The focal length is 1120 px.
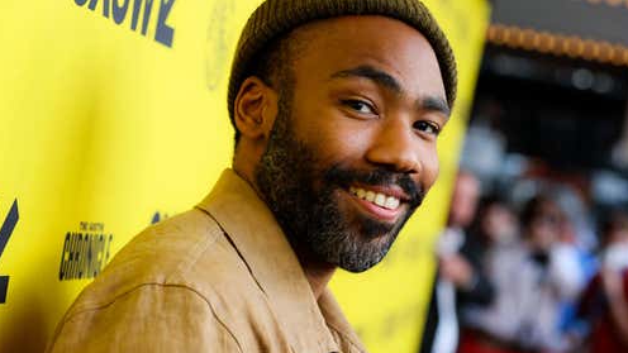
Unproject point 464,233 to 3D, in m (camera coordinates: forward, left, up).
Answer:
(6.86, -0.92, -0.35)

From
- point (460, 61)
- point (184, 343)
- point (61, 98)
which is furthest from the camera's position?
point (460, 61)

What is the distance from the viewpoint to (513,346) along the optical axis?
6.67 m

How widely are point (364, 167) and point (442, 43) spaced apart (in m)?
0.27

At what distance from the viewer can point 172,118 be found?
6.52 feet

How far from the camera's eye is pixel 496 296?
661 centimetres

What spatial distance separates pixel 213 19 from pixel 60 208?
0.58 m

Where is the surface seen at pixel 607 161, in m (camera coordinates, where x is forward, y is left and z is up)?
(14.21, -3.74, 0.19)

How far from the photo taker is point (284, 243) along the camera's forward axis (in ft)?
5.41

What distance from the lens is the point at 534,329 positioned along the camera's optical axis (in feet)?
21.8

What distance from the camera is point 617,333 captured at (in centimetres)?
631

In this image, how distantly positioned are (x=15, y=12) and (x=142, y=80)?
1.43ft

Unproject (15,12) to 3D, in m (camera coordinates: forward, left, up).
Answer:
(1.42, 0.38, 0.21)

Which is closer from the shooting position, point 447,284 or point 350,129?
point 350,129

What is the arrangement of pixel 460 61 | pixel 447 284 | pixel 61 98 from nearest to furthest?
pixel 61 98 < pixel 460 61 < pixel 447 284

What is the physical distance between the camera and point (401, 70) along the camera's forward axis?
1674 mm

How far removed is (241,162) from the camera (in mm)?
1774

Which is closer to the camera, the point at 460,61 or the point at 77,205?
the point at 77,205

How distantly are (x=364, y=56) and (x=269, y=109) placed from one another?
0.58 ft

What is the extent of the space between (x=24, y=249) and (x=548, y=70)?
13195mm

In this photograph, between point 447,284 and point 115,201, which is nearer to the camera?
point 115,201

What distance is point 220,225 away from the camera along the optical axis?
61.9 inches

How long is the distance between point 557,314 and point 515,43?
7601 millimetres
